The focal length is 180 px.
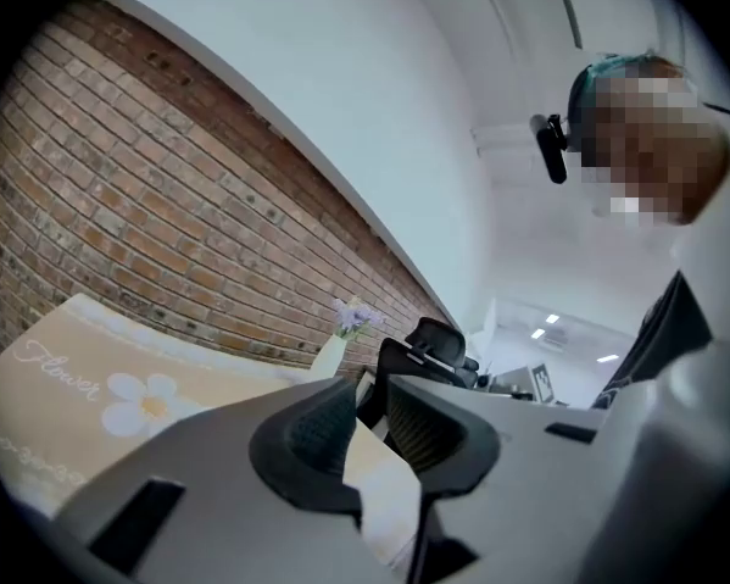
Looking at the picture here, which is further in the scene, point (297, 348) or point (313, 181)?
point (297, 348)

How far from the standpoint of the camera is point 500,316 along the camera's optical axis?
5177mm

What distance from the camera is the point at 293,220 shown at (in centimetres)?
64.0

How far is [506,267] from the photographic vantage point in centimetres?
230.3

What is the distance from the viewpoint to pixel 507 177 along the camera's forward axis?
157.7 cm

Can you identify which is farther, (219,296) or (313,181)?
(313,181)

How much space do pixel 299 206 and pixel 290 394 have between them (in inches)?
27.72

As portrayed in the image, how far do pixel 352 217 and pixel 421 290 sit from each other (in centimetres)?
86.9

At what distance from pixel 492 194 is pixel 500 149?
0.829 meters

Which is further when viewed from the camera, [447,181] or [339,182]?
[447,181]

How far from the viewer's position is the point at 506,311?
469.2 cm

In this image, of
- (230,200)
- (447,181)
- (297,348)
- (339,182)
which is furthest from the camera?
(447,181)

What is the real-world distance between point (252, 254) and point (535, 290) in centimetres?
299.7

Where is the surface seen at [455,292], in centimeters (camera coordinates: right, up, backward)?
(85.2, -0.4, -162.9)

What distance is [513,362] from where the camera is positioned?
15.153ft

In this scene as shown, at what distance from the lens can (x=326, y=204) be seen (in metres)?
0.706

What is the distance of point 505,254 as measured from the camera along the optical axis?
2.381m

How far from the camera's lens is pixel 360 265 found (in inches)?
36.55

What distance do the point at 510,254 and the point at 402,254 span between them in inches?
96.24

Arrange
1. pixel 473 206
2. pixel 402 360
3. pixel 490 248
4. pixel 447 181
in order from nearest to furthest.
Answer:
pixel 402 360, pixel 447 181, pixel 473 206, pixel 490 248

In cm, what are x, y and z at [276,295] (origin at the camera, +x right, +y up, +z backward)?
(-34.5, -1.6, -67.9)

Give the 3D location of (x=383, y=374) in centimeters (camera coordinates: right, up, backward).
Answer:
(10.2, -47.7, -100.5)

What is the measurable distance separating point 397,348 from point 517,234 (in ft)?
9.261
